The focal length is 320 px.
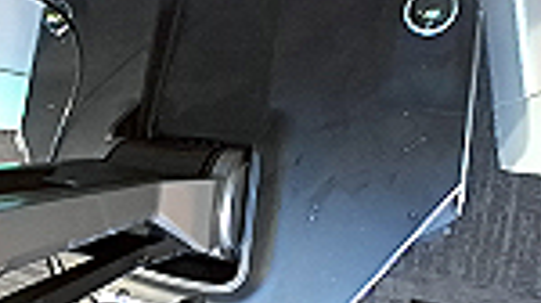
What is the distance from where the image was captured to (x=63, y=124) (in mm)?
470

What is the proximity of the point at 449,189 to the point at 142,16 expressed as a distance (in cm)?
46.9

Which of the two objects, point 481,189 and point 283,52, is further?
point 481,189

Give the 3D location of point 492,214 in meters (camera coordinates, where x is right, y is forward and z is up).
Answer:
(0.402, 0.591, -0.115)

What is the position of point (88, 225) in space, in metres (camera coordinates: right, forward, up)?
(-0.107, 0.177, -0.044)

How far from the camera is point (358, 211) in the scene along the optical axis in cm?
36.9

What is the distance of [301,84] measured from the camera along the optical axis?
0.400 m

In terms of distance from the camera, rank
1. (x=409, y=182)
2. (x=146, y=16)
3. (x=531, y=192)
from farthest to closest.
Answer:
(x=531, y=192), (x=146, y=16), (x=409, y=182)

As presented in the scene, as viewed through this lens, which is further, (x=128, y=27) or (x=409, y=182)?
(x=128, y=27)

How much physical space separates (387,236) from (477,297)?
15.20 inches

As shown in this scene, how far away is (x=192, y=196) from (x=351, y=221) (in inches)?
7.59

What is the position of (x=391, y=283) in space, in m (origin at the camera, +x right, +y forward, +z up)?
(0.238, 0.629, -0.261)

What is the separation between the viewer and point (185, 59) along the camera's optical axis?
47.7cm

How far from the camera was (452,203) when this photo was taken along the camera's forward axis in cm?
35.6

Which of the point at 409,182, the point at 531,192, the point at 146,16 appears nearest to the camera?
the point at 409,182

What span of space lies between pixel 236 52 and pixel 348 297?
35.6 centimetres

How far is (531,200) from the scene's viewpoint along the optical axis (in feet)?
1.897

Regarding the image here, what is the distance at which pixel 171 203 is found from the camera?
9.91 inches

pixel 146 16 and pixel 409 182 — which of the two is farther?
pixel 146 16

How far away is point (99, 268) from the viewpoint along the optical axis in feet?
0.662

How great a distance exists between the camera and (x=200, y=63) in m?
0.470

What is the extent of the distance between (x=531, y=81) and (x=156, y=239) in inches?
19.70

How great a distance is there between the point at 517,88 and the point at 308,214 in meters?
0.355
